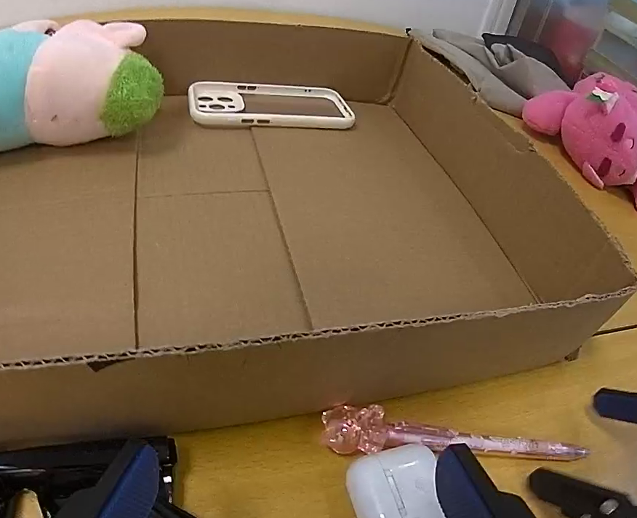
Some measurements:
Question: Tell me the distance between the camera and pixel (520,83). [mm] A rough figure will do.
Answer: 616 mm.

Question: Could you tell me how far apart pixel (173,504) and pixel (520,83) really are, in mm? A rough figure will do.
Answer: 708 mm.

Question: So how far away from us is pixel (630,85) in this picture, in mm? A rough figure will do.
Answer: 566 mm.

Question: How long would a straight line from pixel (630,85) to pixel (255,385) be, in mm? A rough figure will do.
Answer: 762 mm.

Question: How far from the camera would you say pixel (548,79) is, in mm? A rough figure will do.
Answer: 691 mm.

Question: camera to pixel (156,383) distance pls
[mm] A rough figure will do.
Answer: 128 mm.

Question: How far from pixel (156,383) is pixel (548,79), in mm? A rough figure will do.
Answer: 821 mm.

